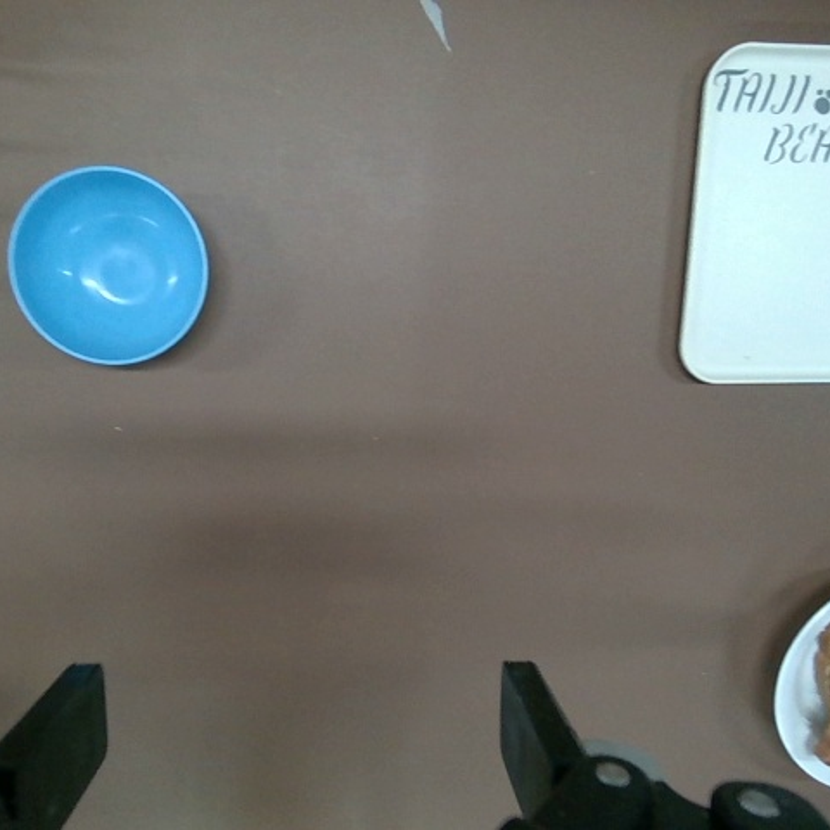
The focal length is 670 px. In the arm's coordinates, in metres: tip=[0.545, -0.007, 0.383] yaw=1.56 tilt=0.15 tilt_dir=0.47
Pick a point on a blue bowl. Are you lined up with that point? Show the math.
Blue bowl: at (106, 249)
Where the gripper would land: (301, 395)
Error right in the image ≈ -0.141 m
Error up in the image ≈ 0.117 m
Image right, in the arm's axes = (cos(yaw), sin(yaw)) = (cos(1.56), sin(1.56)) = (0.011, 1.000)
Image up, in the arm's axes = (-sin(yaw), cos(yaw)) = (-1.000, 0.011)
Move = error right × image right + error up × image up = -0.141 × (0.011, 1.000) + 0.117 × (-1.000, 0.011) = (-0.119, -0.140) m
Goal = tip + move = (0.545, -0.007) + (-0.119, -0.140) = (0.426, -0.147) m
Distance to move = √((-0.119)² + (-0.140)²) = 0.184 m
Lined up (within 0.02 m)? 0.184 ≥ 0.02, so no
